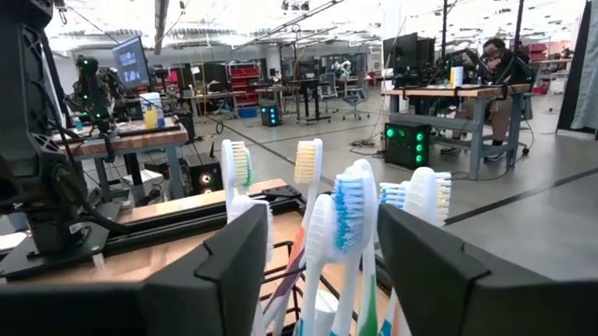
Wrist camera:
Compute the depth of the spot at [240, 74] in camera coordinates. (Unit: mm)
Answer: Approx. 5881 mm
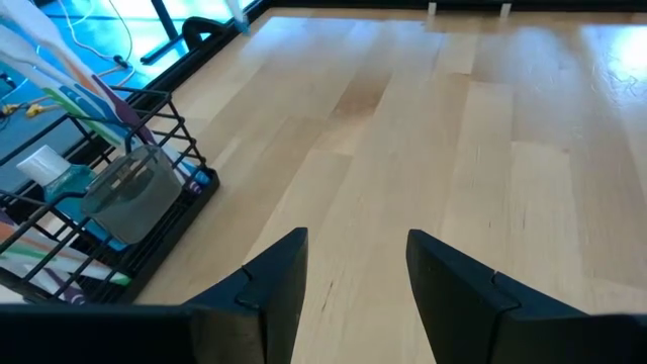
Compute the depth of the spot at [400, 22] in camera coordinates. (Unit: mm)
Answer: Approx. 519 mm
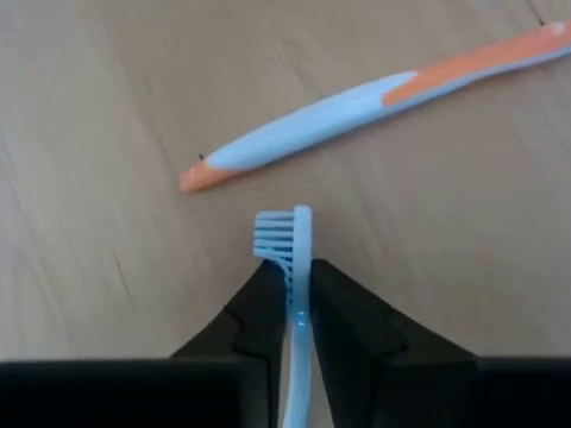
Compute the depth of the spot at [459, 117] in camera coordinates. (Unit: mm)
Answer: Approx. 103 mm
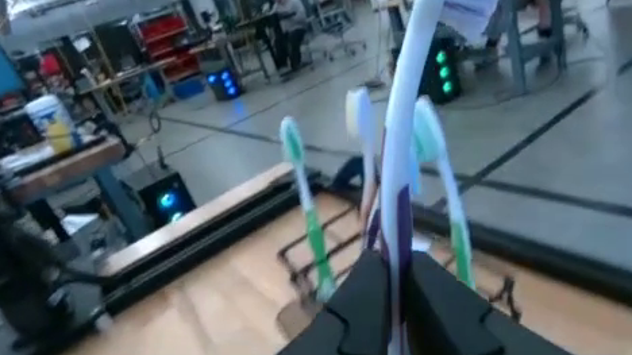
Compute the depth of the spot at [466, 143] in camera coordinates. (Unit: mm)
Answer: Approx. 2580 mm
